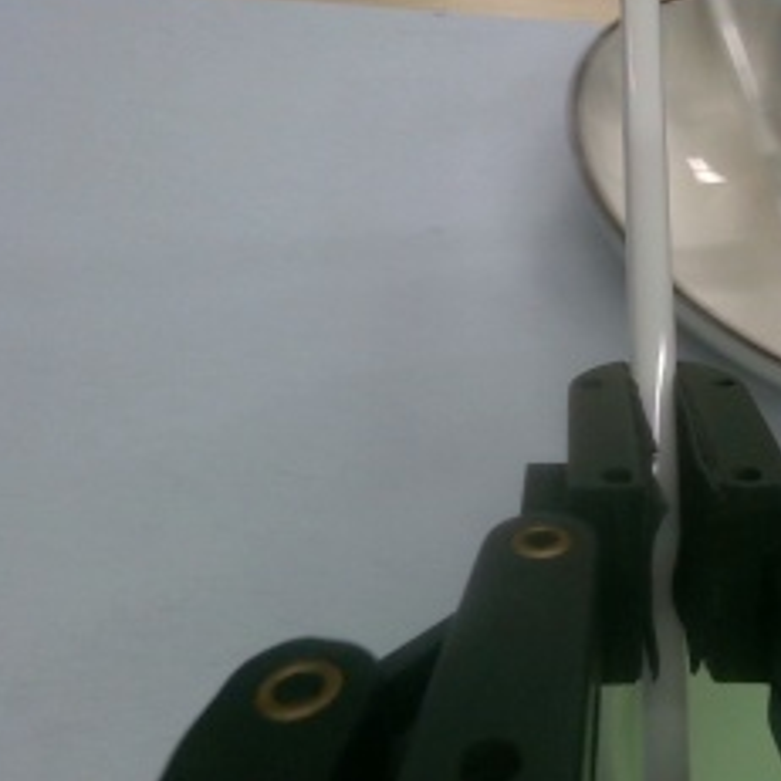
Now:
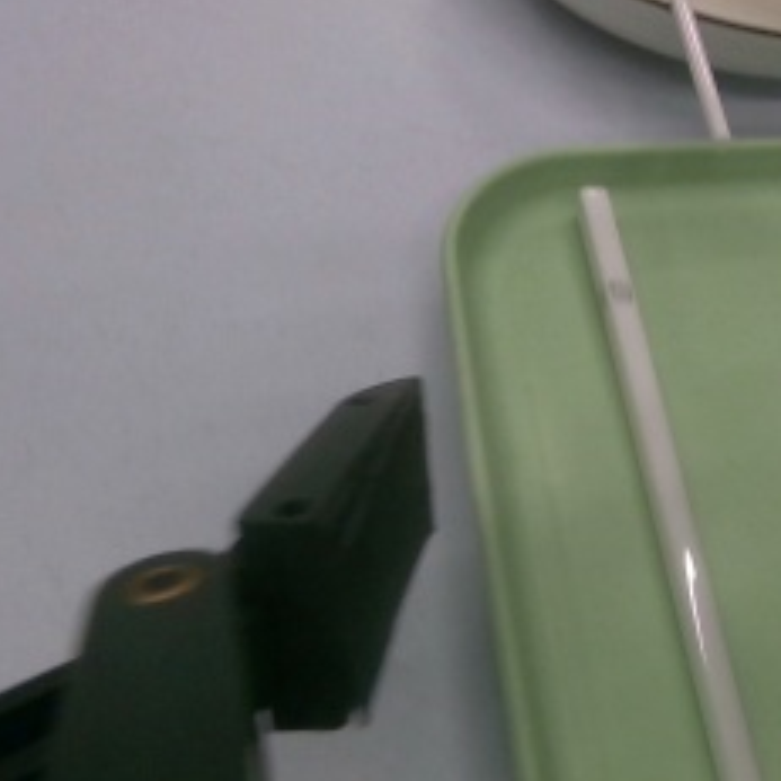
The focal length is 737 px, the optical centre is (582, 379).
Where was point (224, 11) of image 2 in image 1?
[309, 330]
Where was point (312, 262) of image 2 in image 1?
hidden
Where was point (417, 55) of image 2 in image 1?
[528, 385]
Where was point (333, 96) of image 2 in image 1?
[441, 456]
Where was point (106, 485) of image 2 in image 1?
out of view
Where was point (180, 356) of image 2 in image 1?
out of view
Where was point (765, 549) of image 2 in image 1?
out of view
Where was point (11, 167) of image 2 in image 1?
[76, 602]
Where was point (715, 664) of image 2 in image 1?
out of view
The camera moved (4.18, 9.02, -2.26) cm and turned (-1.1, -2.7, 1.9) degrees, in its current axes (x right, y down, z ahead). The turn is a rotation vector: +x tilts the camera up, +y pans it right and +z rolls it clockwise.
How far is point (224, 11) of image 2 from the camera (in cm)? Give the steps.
Same point in image 1: (309, 330)
Lens distortion: small
Without the rotation = (309, 330) rotated by (1.1, 2.7, -1.9) degrees = (346, 325)
Parallax in y = 325 - 11 = 314 px
Pixels from centre = 325 - 379 = -54 px
Depth = (focal length · move down - pixels from centre · move ahead) / parallax = (737 · 9.02 - (-54) · (-2.26)) / 314 = (6647.74 - 122.04) / 314 = 6525.7 / 314 = 20.8 cm
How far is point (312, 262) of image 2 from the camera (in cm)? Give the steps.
Same point in image 1: hidden, so can't triangulate
Estimated depth ≈ 16.2 cm
